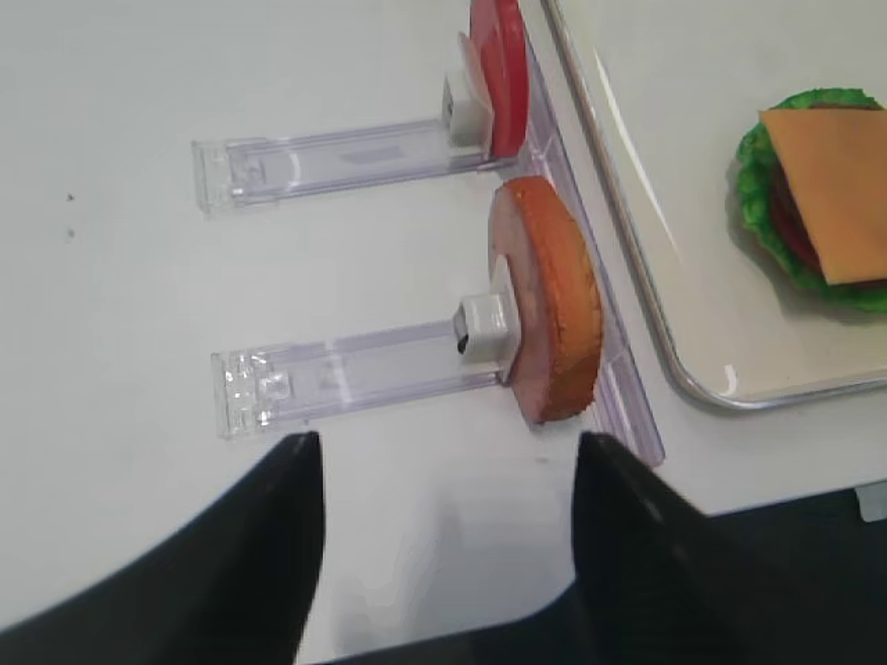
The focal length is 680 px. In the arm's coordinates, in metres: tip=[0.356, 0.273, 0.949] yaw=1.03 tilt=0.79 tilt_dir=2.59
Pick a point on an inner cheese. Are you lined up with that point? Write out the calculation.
Inner cheese: at (829, 148)
Going straight down, the gripper lands at: (442, 543)
Offset right in the picture ≈ 0.173 m
Offset up in the picture ≈ 0.161 m
Picture right, in the arm's axes = (cos(yaw), sin(yaw)) = (cos(1.03), sin(1.03)) = (0.515, 0.857)
Picture up, in the arm's axes = (-sin(yaw), cos(yaw)) = (-0.857, 0.515)
Move = offset right × picture right + offset up × picture up = 0.173 × (0.515, 0.857) + 0.161 × (-0.857, 0.515) = (-0.049, 0.231) m
New position = tip + move = (0.356, 0.273) + (-0.049, 0.231) = (0.307, 0.504) m
Distance to move = √((-0.049)² + 0.231²) = 0.236 m
Lined up (within 0.02 m)? 0.236 ≥ 0.02, so no
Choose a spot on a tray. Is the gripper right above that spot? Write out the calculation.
Tray: at (675, 76)
Going straight down, the gripper lands at: (442, 543)
Offset right in the picture ≈ 0.133 m
Offset up in the picture ≈ 0.245 m
Picture right, in the arm's axes = (cos(yaw), sin(yaw)) = (cos(1.03), sin(1.03)) = (0.515, 0.857)
Picture up, in the arm's axes = (-sin(yaw), cos(yaw)) = (-0.857, 0.515)
Move = offset right × picture right + offset up × picture up = 0.133 × (0.515, 0.857) + 0.245 × (-0.857, 0.515) = (-0.141, 0.240) m
New position = tip + move = (0.356, 0.273) + (-0.141, 0.240) = (0.215, 0.513) m
Distance to move = √((-0.141)² + 0.240²) = 0.278 m
Lined up (within 0.02 m)? 0.278 ≥ 0.02, so no
